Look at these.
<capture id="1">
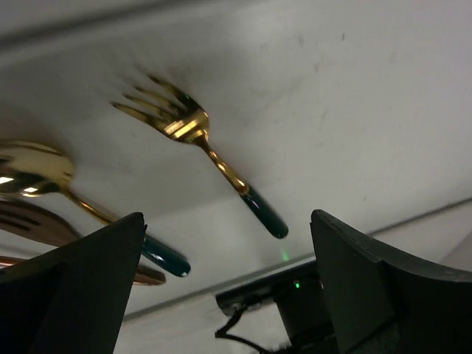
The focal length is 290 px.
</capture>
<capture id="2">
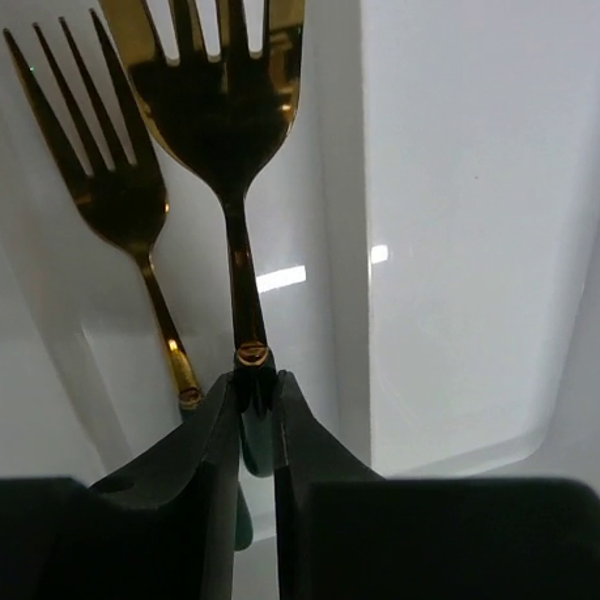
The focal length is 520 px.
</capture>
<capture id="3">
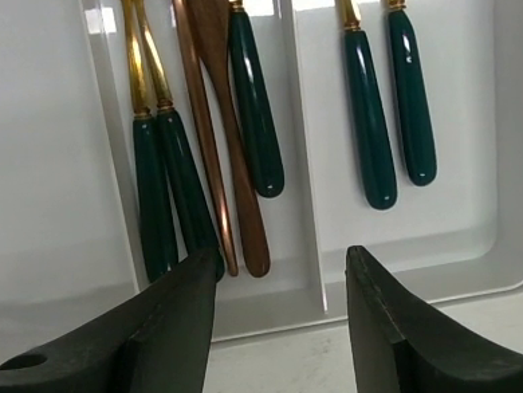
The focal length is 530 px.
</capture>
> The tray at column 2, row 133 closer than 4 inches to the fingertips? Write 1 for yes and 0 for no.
0
